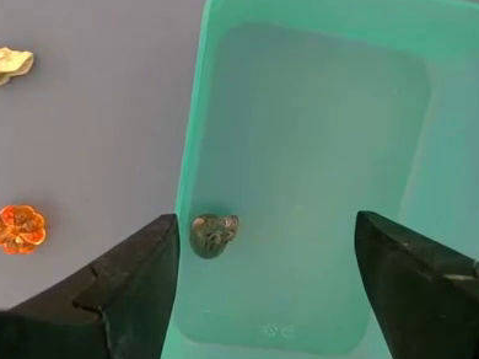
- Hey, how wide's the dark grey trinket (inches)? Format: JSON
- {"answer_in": 0.9}
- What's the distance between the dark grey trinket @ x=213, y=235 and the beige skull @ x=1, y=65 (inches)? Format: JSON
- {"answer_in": 4.7}
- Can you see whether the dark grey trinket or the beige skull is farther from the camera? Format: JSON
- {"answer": "dark grey trinket"}
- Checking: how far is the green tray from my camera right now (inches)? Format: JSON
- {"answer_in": 7.7}
